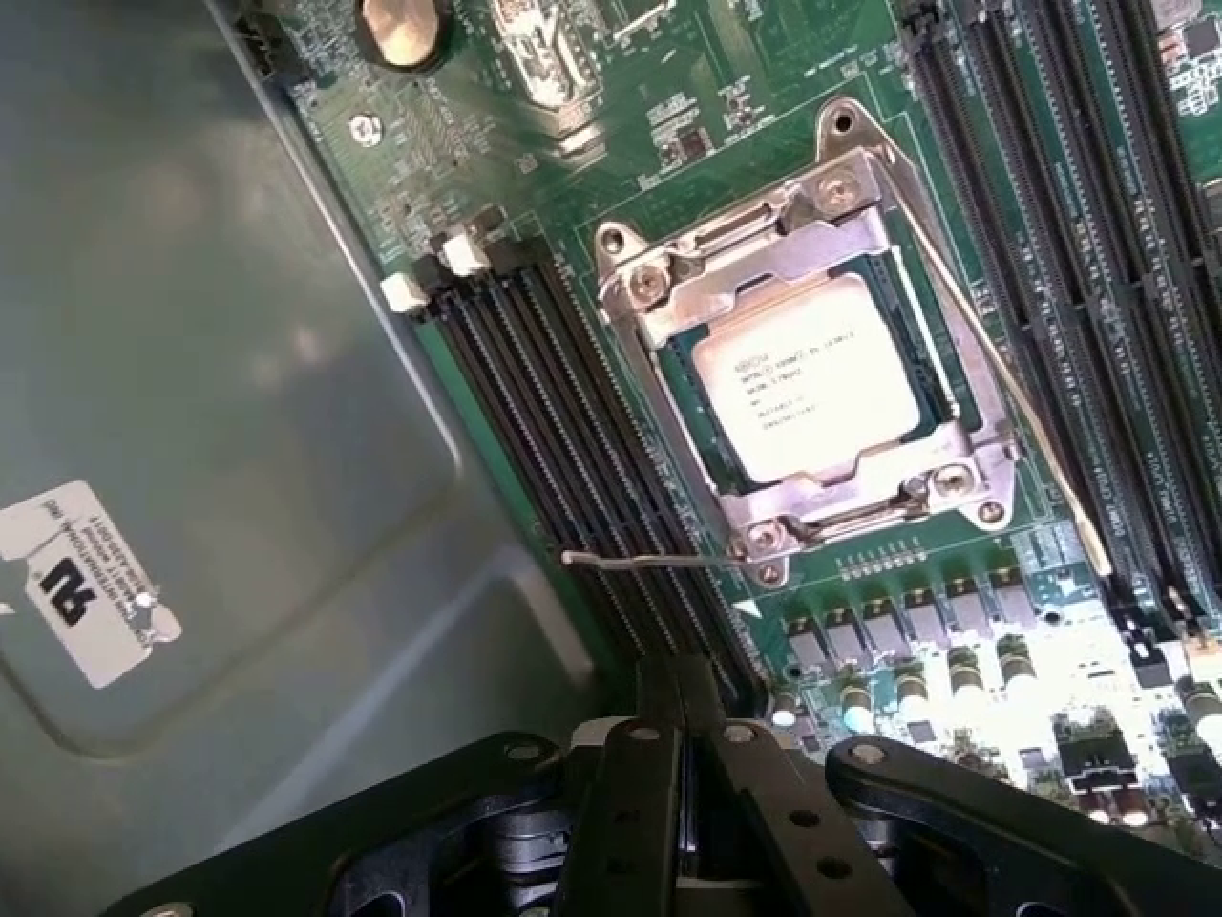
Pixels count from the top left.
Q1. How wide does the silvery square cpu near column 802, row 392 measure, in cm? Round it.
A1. 4 centimetres

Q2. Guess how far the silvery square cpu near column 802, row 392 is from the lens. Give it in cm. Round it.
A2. 17 centimetres

